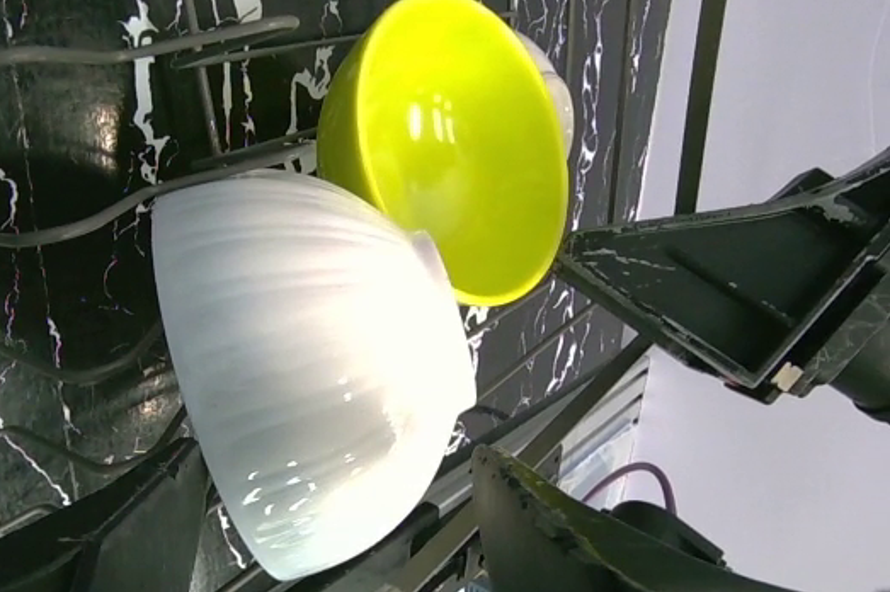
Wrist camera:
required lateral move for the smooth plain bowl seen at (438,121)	right
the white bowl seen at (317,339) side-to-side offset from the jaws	0.5 cm to the left
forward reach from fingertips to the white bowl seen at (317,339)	1.5 cm
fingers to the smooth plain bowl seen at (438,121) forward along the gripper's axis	17.1 cm
